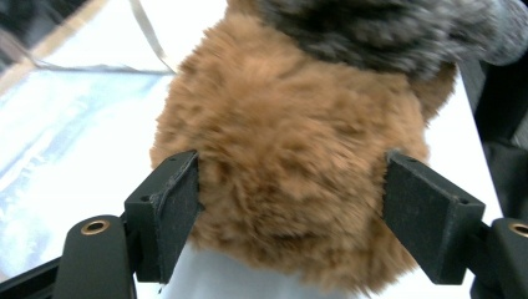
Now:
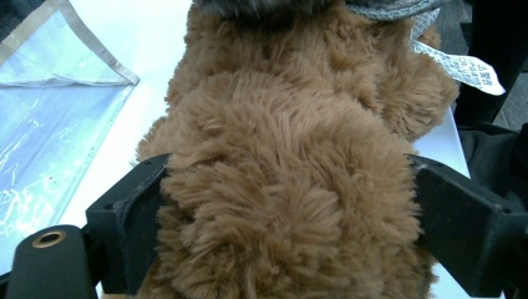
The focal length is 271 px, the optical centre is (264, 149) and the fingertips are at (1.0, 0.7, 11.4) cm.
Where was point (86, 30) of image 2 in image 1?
[144, 17]
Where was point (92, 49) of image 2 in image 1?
[146, 36]
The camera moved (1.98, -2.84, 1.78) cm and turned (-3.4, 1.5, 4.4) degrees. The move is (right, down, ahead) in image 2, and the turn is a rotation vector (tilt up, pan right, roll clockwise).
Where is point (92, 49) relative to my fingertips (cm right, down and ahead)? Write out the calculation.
In image 1: (146, 36)
Lens distortion: small
With the camera's turn undone = (146, 36) rotated by (3.4, -1.5, -4.4) degrees = (125, 25)
Shift in x = 125 − 92 = 33 px
Pixels from centre = 125 − 264 = -139 px
Depth = (focal length × move right − pixels from centre × move ahead) / shift = (271 × 1.98 − (-139) × 1.78) / 33 = (536.58 − (-247.42)) / 33 = 784 / 33 = 23.8 cm
Right of the camera ≈ -15.2 cm
Down from the camera ≈ -8.9 cm
Offset = (right, down, depth) − fingertips = (-15.2, -8.9, 23.8) − (1.0, 0.7, 11.4) = (-16.2, -9.6, 12.4) cm
Would closing now pinch that exact spot? no
